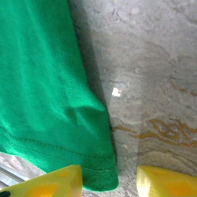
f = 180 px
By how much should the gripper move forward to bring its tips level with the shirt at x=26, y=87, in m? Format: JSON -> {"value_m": 0.019}
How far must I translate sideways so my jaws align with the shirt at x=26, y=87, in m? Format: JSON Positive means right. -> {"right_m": -0.044}
